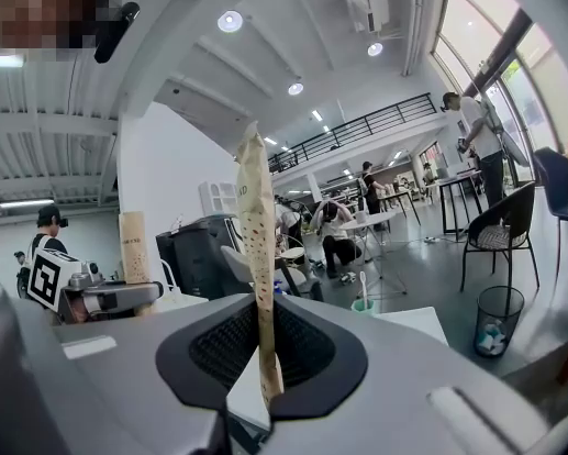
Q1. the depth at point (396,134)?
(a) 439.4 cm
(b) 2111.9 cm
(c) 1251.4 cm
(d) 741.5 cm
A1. (a)

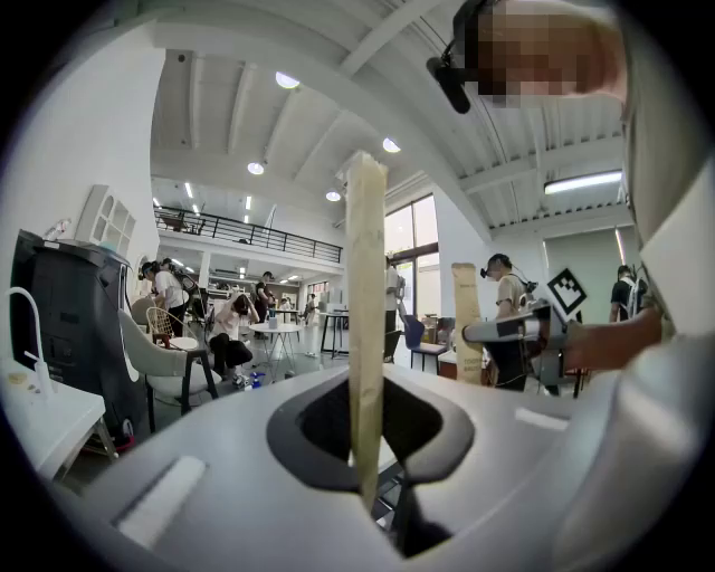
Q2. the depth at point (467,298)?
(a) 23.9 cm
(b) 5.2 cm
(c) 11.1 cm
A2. (a)

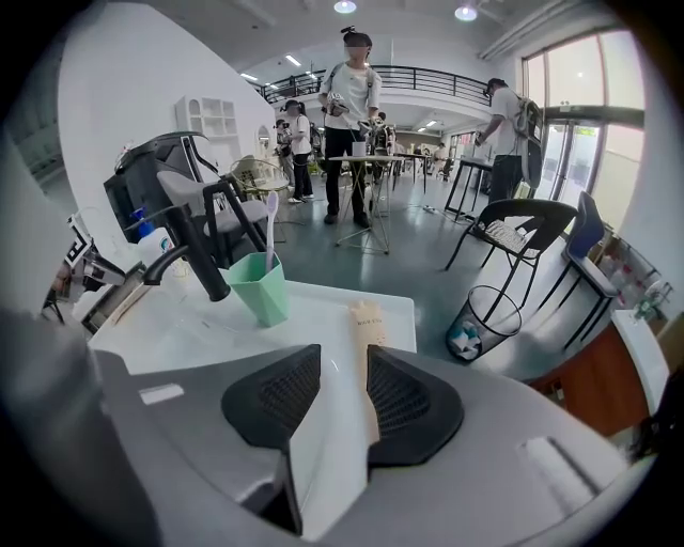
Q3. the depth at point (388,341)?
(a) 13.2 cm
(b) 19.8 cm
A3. (b)

